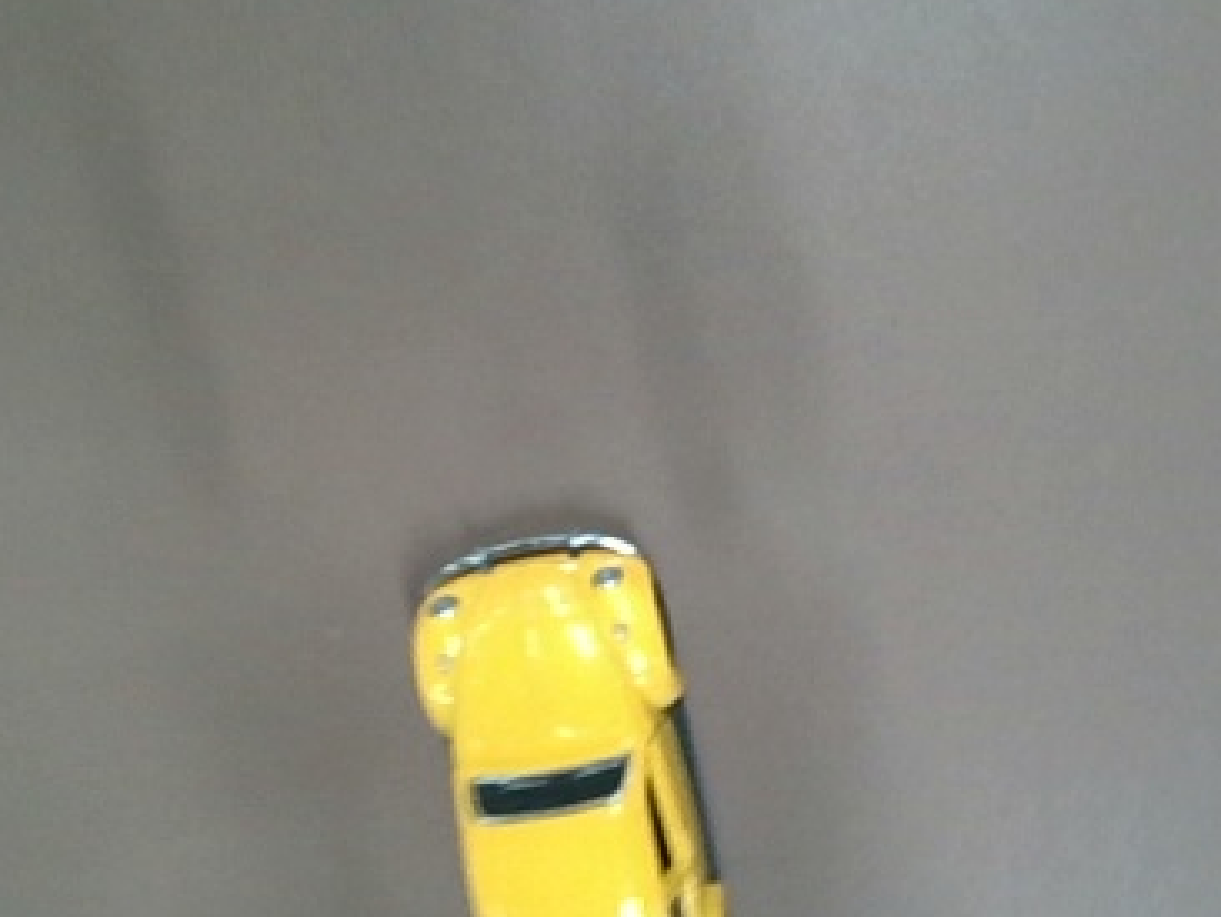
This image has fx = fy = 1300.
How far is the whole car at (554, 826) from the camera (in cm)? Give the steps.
Physical size: about 4.4 cm
Endpoints: (460, 848), (694, 794)
Size in pixels = sqrt((694 - 460)^2 + (848 - 794)^2) = 240 px
Depth = focal length * physical size / size in pixels = 1300 * 4.4 / 240 = 23.8 cm
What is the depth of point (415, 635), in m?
0.252
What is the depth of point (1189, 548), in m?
0.243
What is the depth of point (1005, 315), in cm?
23.8
